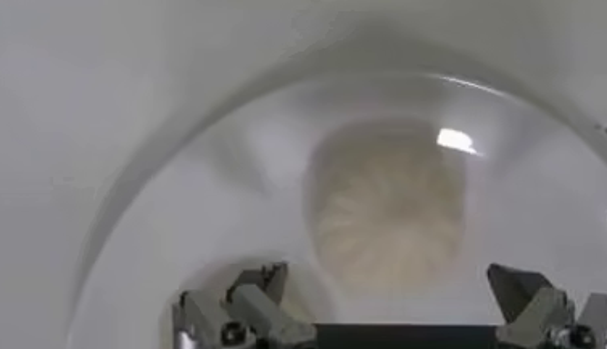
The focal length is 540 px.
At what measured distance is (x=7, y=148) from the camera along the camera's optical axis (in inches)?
10.99

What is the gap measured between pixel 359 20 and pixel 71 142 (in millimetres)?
160

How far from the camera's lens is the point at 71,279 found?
0.279 metres

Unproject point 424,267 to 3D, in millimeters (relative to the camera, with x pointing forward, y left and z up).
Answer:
(277, -64, -49)

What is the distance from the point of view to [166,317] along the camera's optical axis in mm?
270

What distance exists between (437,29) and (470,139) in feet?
0.206

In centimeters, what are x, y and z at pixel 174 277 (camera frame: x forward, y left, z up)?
(27.0, 6.1, -5.0)

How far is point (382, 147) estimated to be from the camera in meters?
0.274

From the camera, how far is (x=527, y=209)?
277mm

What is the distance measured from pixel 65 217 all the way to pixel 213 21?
0.403ft

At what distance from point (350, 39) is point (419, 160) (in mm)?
74

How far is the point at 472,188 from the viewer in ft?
0.908

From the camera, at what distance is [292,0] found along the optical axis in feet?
0.927

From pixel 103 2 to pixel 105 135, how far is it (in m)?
0.068

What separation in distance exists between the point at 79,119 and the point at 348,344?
191 mm

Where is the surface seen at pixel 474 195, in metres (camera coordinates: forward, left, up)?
(0.277, -0.091, -0.011)

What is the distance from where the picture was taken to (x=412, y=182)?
275mm

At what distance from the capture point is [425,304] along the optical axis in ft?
0.910
